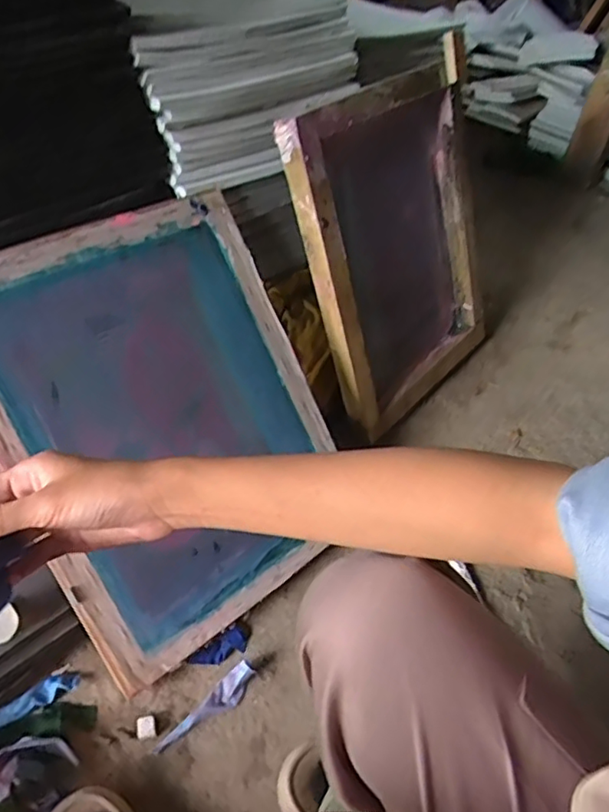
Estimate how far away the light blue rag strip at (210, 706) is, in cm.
62.8
